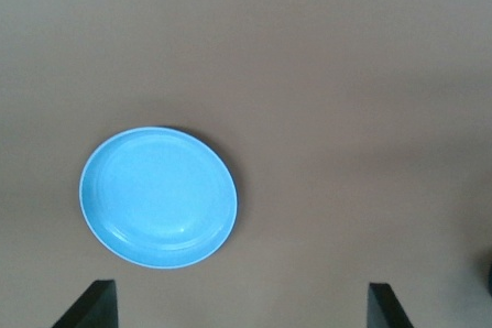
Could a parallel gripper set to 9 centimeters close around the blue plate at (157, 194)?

no

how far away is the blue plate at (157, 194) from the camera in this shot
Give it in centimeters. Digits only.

55.5

